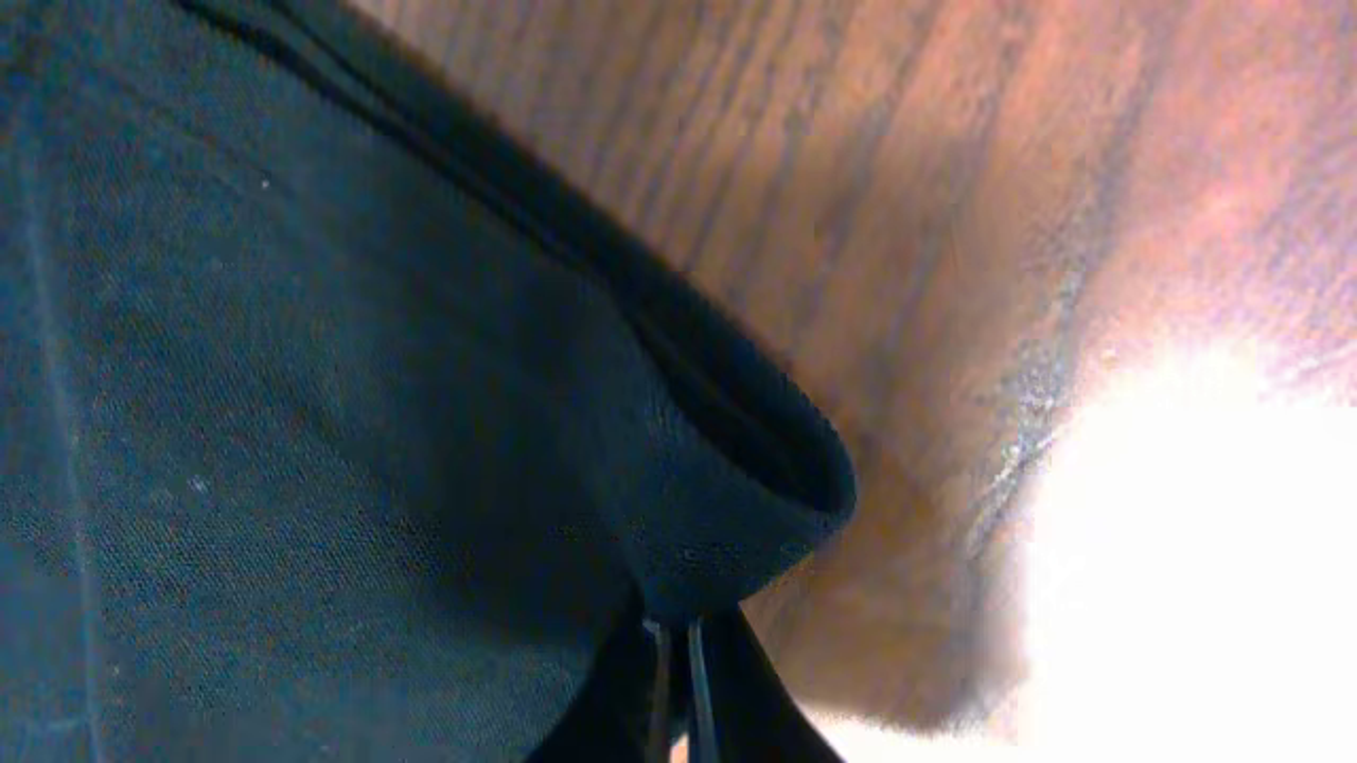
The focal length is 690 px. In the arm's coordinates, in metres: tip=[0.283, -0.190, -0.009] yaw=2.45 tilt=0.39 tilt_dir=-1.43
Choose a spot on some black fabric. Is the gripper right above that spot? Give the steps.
Black fabric: pixel (403, 441)
Where the gripper would land: (673, 626)
Error right in the image ≈ -0.040 m
Error up in the image ≈ 0.024 m
Image right, in the arm's axes = (cos(yaw), sin(yaw)) = (cos(2.45), sin(2.45)) = (-0.770, 0.638)
Image up, in the arm's axes = (-sin(yaw), cos(yaw)) = (-0.638, -0.770)
Move = error right × image right + error up × image up = -0.040 × (-0.770, 0.638) + 0.024 × (-0.638, -0.770) = (0.015, -0.044) m
Target = tip + move = (0.283, -0.190) + (0.015, -0.044) = (0.298, -0.234) m
Length of the move = √(0.015² + (-0.044)²) = 0.046 m
Lined up (within 0.02 m)? 0.046 ≥ 0.02, so no
